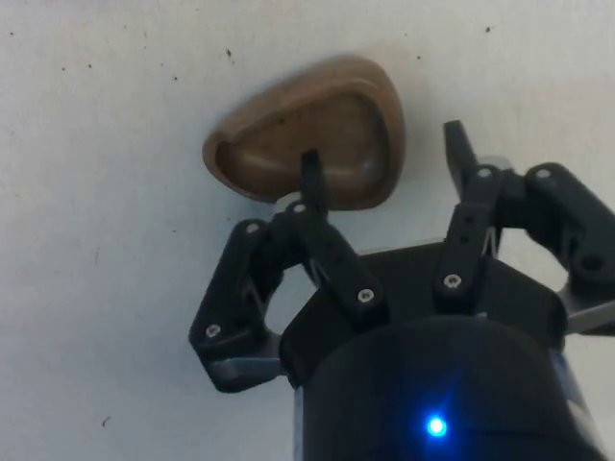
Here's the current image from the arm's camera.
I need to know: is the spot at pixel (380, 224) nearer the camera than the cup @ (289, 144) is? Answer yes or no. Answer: No
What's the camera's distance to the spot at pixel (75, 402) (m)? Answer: 0.440 m
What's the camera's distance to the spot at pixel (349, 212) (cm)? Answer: 32.7 cm
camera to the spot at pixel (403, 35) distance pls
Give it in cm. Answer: 26.2 cm
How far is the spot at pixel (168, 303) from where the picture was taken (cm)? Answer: 37.3 cm
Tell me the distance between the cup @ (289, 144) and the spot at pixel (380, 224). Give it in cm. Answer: 7.7 cm
